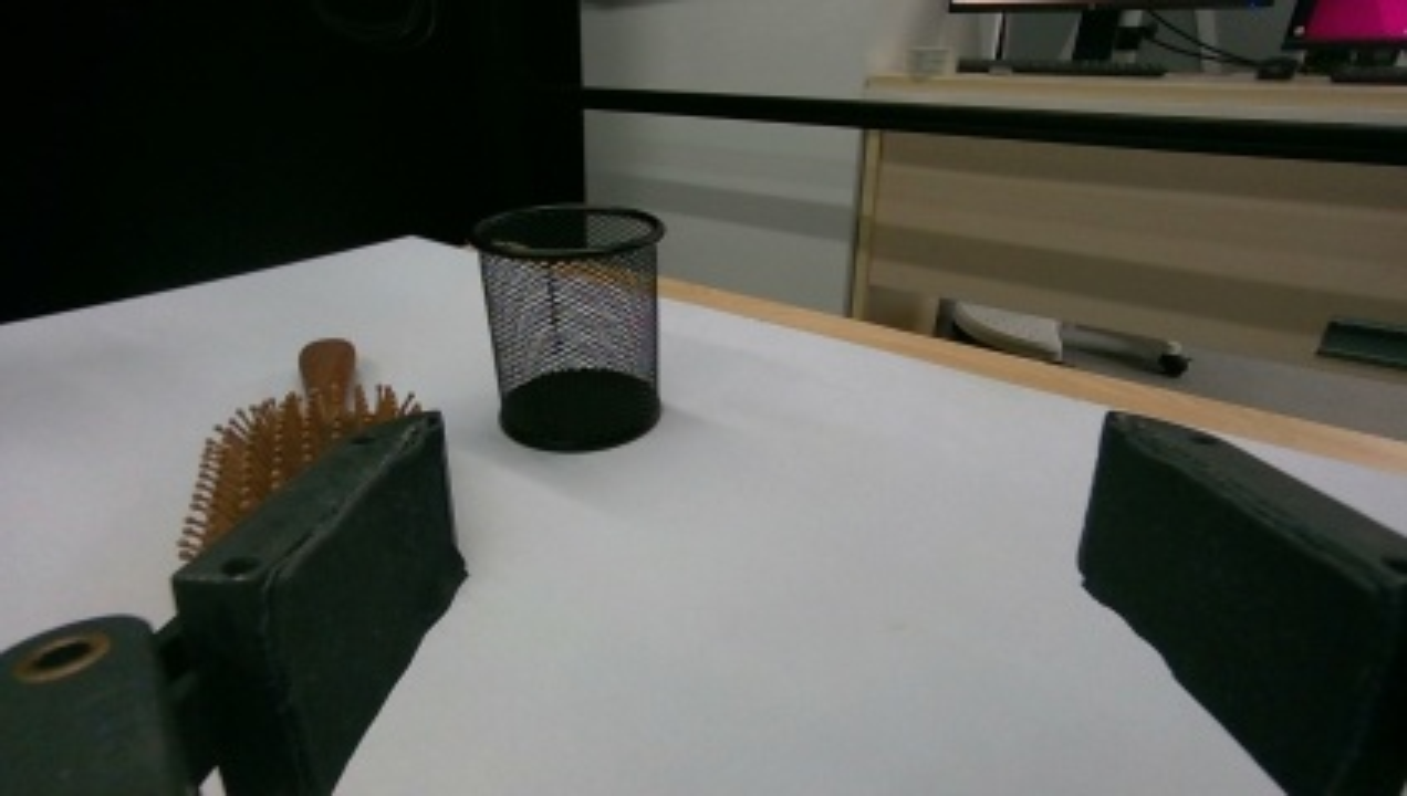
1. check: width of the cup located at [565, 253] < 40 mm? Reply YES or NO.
NO
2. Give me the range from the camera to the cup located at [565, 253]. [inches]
Depth: 11.9 in.
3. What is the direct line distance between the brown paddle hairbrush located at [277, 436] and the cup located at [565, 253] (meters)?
Looks like 0.146 m.
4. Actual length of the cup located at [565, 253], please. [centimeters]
around 12.6 cm
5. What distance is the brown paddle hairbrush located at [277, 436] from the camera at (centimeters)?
Close to 30.5 cm.
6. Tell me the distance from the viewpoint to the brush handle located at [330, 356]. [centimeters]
The camera is 40.0 cm from the brush handle located at [330, 356].
